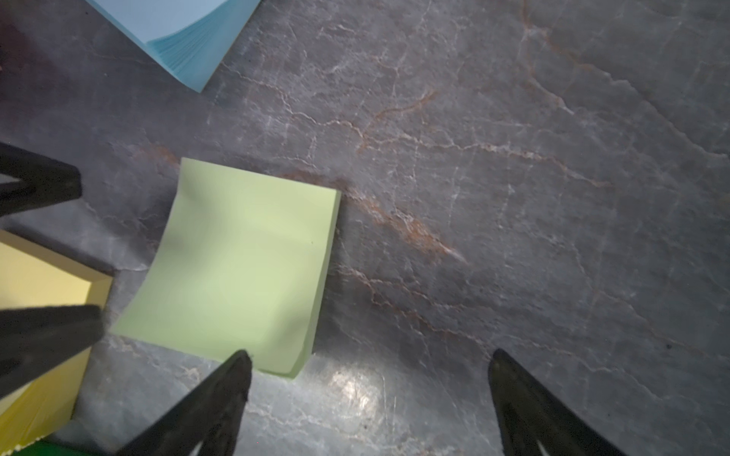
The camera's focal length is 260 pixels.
The approach-axis offset between the TCP and the green page near (229, 293) is 3 cm.
For alignment with the green page near (229, 293), the direction of travel is left.
